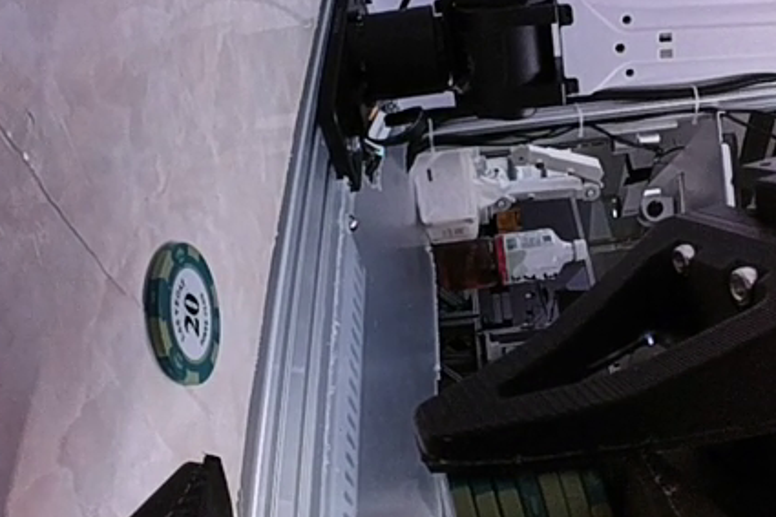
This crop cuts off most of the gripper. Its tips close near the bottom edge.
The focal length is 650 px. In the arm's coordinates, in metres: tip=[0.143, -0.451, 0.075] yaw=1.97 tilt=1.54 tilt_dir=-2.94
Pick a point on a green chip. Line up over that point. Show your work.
Green chip: pixel (181, 309)
Spot straight below the gripper: (420, 492)
Offset right in the image ≈ 0.018 m (measured parallel to the ground, though from here the point appears left of the landing spot)
Offset up in the image ≈ 0.064 m
Image right, in the arm's axes = (cos(yaw), sin(yaw)) = (cos(1.97), sin(1.97)) = (-0.389, 0.921)
Image up, in the arm's axes = (-sin(yaw), cos(yaw)) = (-0.921, -0.389)
Move = offset right · image right + offset up · image up = 0.018 · (-0.389, 0.921) + 0.064 · (-0.921, -0.389) = (-0.066, -0.008) m
New position = tip + move = (0.143, -0.451) + (-0.066, -0.008) = (0.077, -0.459) m
Distance to move = √((-0.066)² + (-0.008)²) = 0.066 m
Already lined up (within 0.02 m)? 0.066 ≥ 0.02, so no
